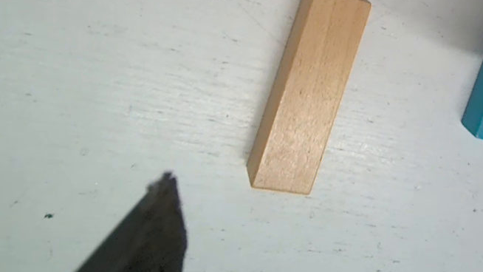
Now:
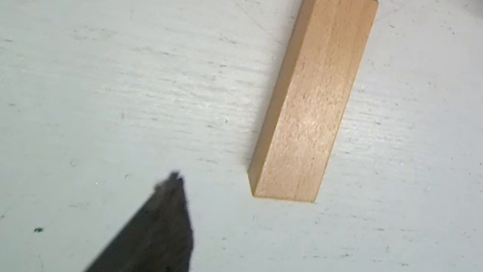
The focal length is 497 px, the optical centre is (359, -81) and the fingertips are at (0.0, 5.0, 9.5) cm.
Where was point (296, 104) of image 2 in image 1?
[292, 99]
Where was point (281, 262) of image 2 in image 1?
[277, 255]
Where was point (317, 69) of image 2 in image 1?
[313, 67]
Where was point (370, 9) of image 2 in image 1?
[363, 10]
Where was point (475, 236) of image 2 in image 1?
[464, 235]
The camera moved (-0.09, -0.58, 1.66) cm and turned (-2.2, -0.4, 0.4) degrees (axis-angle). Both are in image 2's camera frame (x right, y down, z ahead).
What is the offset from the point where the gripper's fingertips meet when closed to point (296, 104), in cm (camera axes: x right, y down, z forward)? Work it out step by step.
Same point in image 1: (292, 99)
Lens distortion: small
With the camera's turn undone = (292, 99) rotated by (2.2, 0.4, -0.4) degrees = (298, 78)
Parallax in y = 78 - 104 = -26 px
Pixels from centre = 78 - (-81) = 159 px
Depth = (focal length · move down - pixels from centre · move ahead) / parallax = (497 · (-0.58) - 159 · 1.66) / (-26) = (-288.26 - 263.94) / (-26) = -552.2 / (-26) = 21.2 cm
Right of the camera ≈ -2.7 cm
Down from the camera ≈ 7.4 cm
From the fingertips = (right, down, depth) - fingertips = (-2.7, 7.4, 21.2) - (0.0, 5.0, 9.5) = (-2.7, 2.4, 11.7) cm
Would the fingertips close on that exact spot? no
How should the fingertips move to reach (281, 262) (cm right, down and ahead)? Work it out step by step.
Same point in image 1: (277, 255)
Lens distortion: small
With the camera's turn undone = (277, 255) rotated by (2.2, 0.4, -0.4) degrees = (285, 228)
Parallax in y = 228 - 262 = -34 px
Pixels from centre = 228 - (-81) = 309 px
Depth = (focal length · move down - pixels from centre · move ahead) / parallax = (497 · (-0.58) - 309 · 1.66) / (-34) = (-288.26 - 512.94) / (-34) = -801.2 / (-34) = 23.6 cm
Right of the camera ≈ -3.7 cm
Down from the camera ≈ 15.3 cm
From the fingertips = (right, down, depth) - fingertips = (-3.7, 15.3, 23.6) - (0.0, 5.0, 9.5) = (-3.7, 10.3, 14.1) cm
Would the fingertips close on that exact spot? no
